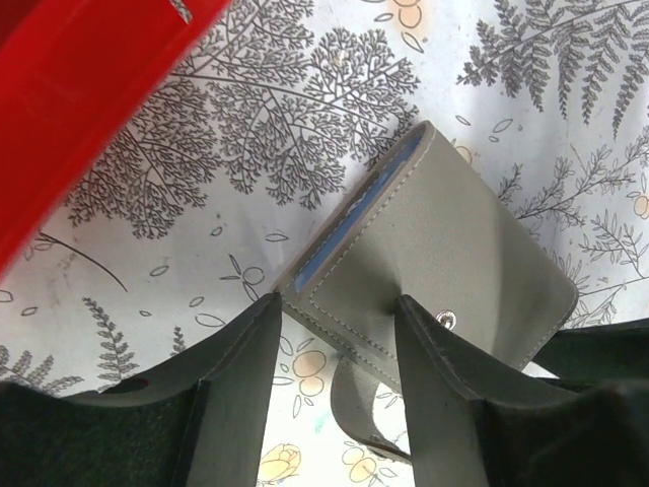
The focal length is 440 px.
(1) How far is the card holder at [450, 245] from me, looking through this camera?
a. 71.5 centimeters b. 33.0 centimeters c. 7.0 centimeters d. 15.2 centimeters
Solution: d
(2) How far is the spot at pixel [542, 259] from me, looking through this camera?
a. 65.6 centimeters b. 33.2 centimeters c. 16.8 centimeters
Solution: c
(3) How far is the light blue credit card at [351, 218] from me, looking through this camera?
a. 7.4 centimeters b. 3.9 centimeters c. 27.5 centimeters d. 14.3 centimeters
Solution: d
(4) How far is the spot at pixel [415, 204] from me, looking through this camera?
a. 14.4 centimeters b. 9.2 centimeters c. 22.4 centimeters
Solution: a
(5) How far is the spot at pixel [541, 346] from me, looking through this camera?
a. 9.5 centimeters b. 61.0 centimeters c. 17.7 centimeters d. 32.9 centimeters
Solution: c
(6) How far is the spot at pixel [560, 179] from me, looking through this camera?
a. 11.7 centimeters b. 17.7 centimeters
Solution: b
